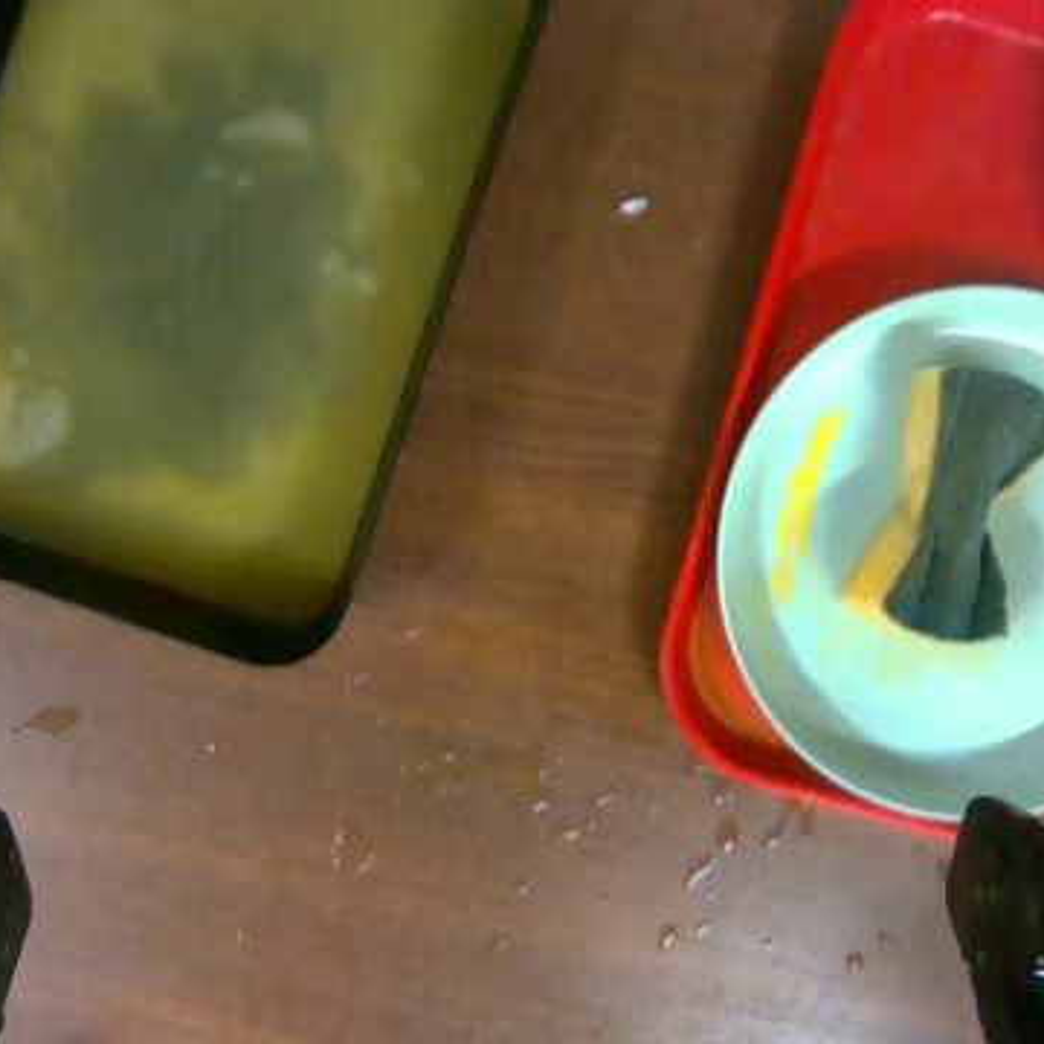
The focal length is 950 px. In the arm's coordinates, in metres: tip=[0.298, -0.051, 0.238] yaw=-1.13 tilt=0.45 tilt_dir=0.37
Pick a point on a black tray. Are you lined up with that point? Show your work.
Black tray: pixel (149, 607)
Spot straight below the gripper: (468, 615)
Offset right in the image ≈ -0.110 m
Offset up in the image ≈ 0.003 m
Image right, in the arm's axes = (cos(yaw), sin(yaw)) = (cos(-1.13), sin(-1.13)) = (0.427, -0.904)
Image up, in the arm's axes = (-sin(yaw), cos(yaw)) = (0.904, 0.427)
Move = offset right × image right + offset up × image up = -0.110 × (0.427, -0.904) + 0.003 × (0.904, 0.427) = (-0.044, 0.101) m
Goal = tip + move = (0.298, -0.051) + (-0.044, 0.101) = (0.254, 0.050) m
Length of the move = √((-0.044)² + 0.101²) = 0.110 m
Lined up (within 0.02 m)? 0.110 ≥ 0.02, so no
